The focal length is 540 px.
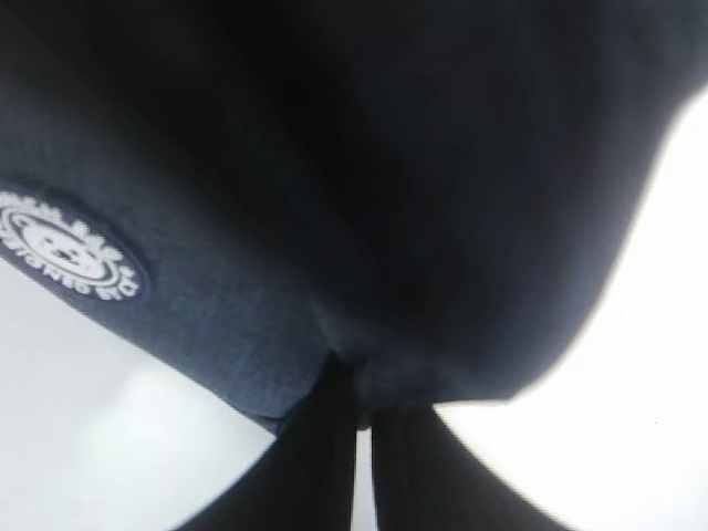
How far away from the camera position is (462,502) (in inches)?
2.59

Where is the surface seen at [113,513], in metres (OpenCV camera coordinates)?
(-0.093, 0.103, 0.212)

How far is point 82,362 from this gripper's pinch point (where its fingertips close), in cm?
15.0

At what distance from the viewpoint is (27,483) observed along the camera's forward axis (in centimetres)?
20.8

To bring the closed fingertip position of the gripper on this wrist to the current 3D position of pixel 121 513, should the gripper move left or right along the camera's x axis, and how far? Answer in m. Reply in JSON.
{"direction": "left", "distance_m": 0.093}

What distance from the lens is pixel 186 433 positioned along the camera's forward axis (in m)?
0.223

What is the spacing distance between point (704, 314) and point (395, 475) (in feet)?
0.855

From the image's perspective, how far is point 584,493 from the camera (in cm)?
24.7

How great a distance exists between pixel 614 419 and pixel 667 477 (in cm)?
3.7

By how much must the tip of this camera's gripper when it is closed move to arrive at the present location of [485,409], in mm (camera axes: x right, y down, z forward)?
(57, 41, 126)

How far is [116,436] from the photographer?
0.218 metres

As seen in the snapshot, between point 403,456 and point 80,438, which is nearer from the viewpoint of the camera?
point 403,456

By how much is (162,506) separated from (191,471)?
16 mm

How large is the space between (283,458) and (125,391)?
0.549 ft

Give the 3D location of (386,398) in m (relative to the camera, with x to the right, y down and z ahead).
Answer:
(0.006, 0.026, 0.095)

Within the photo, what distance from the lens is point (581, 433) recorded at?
0.828 feet

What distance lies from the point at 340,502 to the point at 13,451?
0.649ft

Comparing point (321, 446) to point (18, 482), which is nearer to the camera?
point (321, 446)

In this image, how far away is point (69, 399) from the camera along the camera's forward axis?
0.217 metres

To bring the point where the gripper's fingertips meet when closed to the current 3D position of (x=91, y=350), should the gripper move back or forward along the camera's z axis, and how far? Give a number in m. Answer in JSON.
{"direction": "forward", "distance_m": 0.101}

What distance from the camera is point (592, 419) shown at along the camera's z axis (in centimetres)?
25.4

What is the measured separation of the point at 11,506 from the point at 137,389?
6.0 cm

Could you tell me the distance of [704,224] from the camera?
282 mm

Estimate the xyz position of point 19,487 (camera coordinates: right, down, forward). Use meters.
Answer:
(-0.127, 0.091, 0.208)
